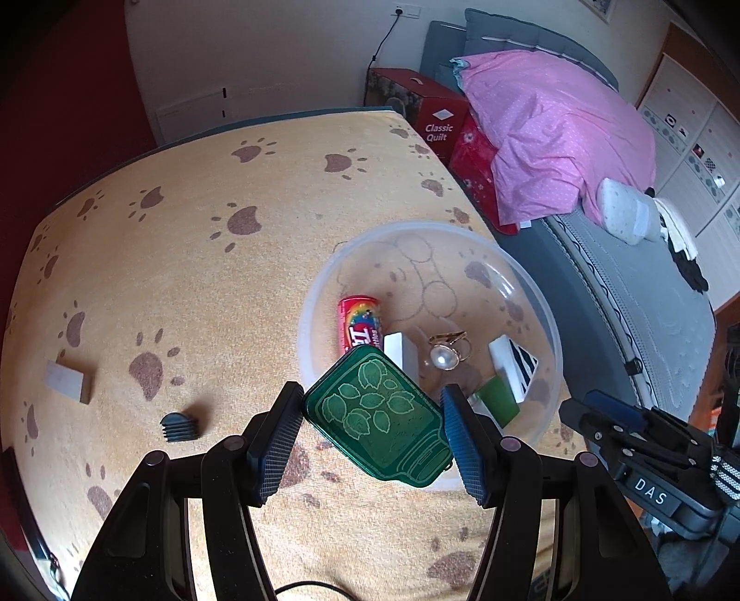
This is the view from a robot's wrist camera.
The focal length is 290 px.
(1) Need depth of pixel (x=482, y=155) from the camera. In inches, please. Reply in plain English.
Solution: Around 44.4 inches.
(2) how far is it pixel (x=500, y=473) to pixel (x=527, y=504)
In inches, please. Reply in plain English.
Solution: About 0.7 inches, straight-line.
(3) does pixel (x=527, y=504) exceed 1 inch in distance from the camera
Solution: Yes
